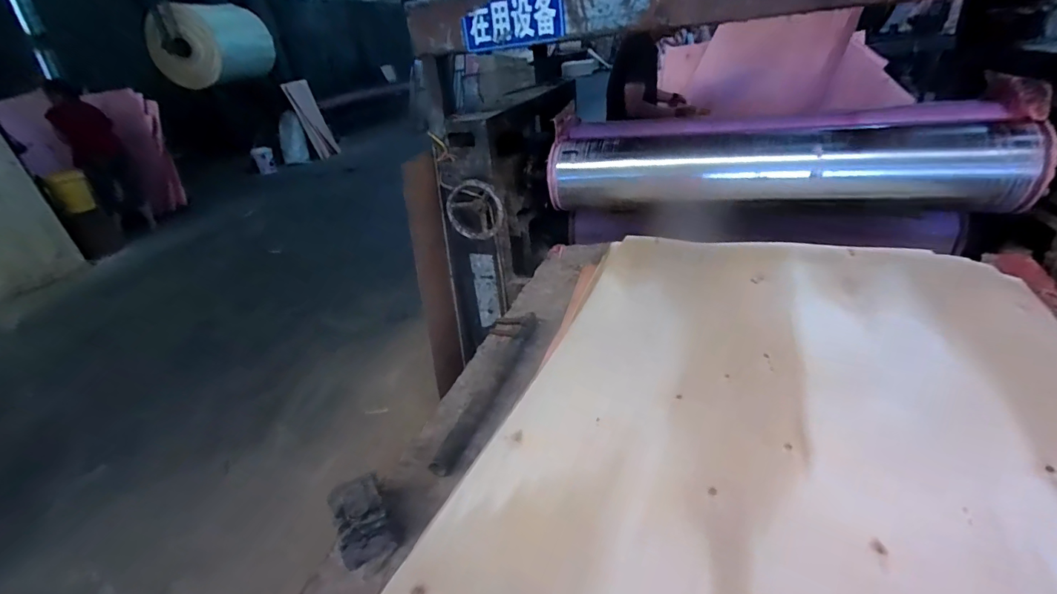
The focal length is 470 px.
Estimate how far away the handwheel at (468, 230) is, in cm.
126.9
